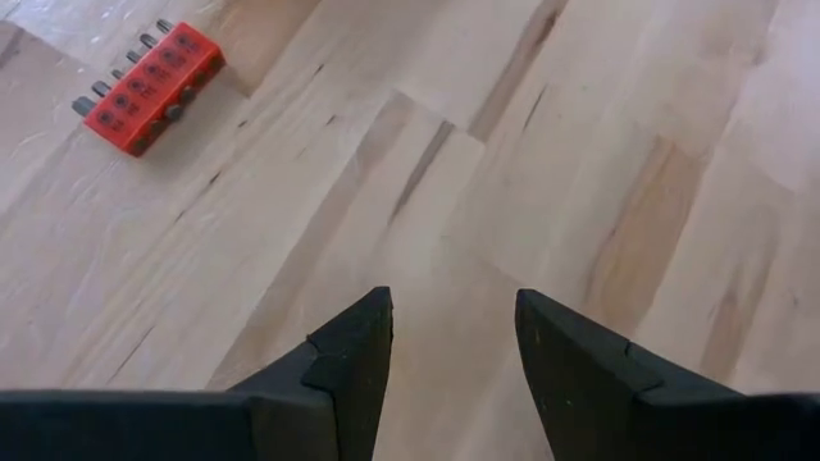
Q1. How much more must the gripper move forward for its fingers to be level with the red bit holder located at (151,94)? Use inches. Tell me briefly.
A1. Approx. 2.0 inches.

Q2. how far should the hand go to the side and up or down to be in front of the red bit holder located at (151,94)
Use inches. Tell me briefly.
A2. Move 3.9 inches to the left and 2.1 inches up.

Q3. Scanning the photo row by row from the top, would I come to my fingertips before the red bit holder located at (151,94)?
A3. No.

